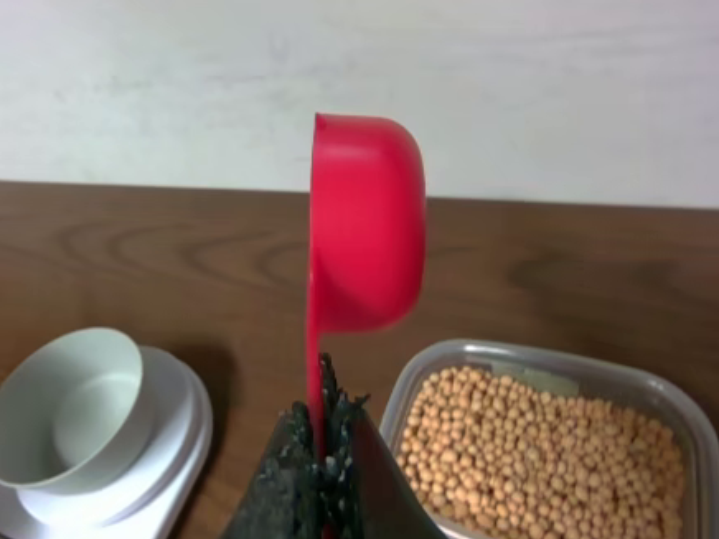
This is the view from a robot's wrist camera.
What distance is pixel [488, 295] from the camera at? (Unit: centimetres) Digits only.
44.8
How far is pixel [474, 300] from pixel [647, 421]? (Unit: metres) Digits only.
0.164
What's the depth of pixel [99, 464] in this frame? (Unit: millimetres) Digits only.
317
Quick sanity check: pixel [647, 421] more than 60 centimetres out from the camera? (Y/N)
N
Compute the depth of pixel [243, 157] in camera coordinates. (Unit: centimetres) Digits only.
57.8
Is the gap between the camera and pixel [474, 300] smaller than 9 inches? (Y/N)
N
